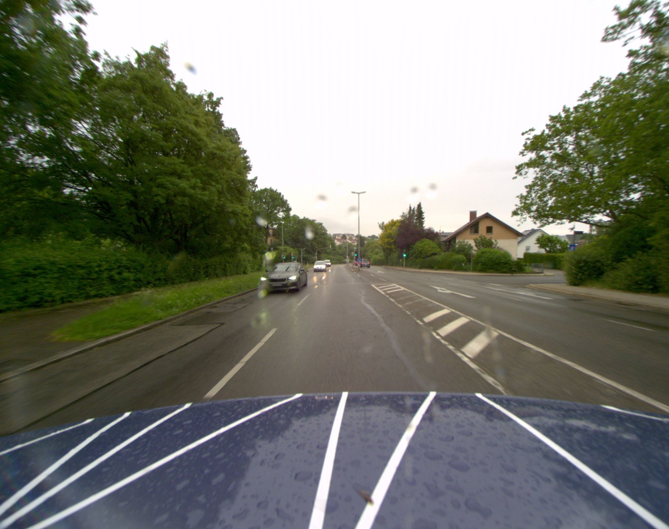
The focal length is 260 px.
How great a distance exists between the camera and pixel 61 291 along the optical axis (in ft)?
27.8

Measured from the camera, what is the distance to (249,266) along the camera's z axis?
28.0 meters

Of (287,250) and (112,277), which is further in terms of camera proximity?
(287,250)

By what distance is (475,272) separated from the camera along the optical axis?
30.0 m

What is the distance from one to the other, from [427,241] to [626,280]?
1127 inches

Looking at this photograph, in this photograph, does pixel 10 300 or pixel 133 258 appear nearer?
pixel 10 300

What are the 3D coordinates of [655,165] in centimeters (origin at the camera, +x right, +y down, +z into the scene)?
(1545, -475, 1172)

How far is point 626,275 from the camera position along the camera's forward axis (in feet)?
34.8

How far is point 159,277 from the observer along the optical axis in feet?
42.8

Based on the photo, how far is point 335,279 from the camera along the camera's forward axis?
2142 cm

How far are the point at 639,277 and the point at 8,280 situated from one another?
20871mm

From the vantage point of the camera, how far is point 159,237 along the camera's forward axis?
51.4 feet

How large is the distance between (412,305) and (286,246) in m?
65.3

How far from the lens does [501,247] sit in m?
33.9

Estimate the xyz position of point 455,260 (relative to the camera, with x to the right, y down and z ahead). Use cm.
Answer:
(1529, -46, 3199)

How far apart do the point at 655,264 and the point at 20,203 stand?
87.9ft

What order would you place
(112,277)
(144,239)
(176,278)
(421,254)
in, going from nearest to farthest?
1. (112,277)
2. (176,278)
3. (144,239)
4. (421,254)

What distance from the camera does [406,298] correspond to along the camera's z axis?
393 inches

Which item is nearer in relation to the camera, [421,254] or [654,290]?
[654,290]

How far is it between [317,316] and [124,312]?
4.94 metres

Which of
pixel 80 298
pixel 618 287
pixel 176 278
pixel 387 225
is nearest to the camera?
pixel 80 298

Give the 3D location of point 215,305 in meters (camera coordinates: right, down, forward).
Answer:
(-4.43, 1.54, 9.96)

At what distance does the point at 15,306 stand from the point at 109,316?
3.07m
